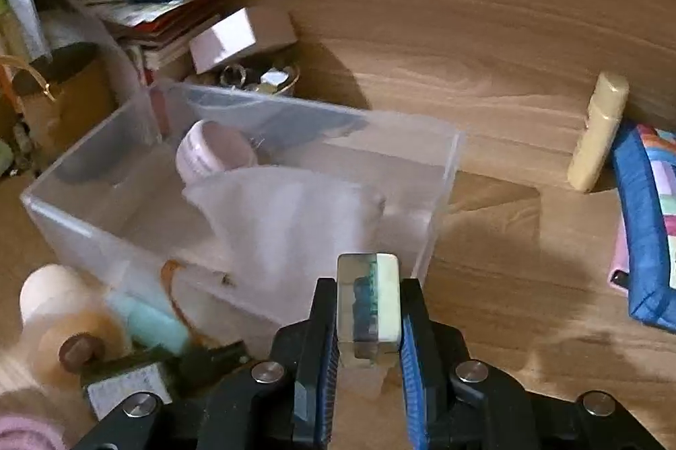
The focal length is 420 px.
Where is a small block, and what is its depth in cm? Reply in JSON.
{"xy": [370, 309], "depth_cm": 10.2}
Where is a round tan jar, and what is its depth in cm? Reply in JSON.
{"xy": [67, 329], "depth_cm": 16.5}
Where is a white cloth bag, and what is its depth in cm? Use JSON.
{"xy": [296, 228], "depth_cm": 18.4}
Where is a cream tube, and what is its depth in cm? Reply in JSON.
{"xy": [599, 130], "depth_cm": 27.8}
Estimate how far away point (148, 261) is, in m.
0.179
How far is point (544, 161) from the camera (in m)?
0.354
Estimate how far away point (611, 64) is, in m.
0.291
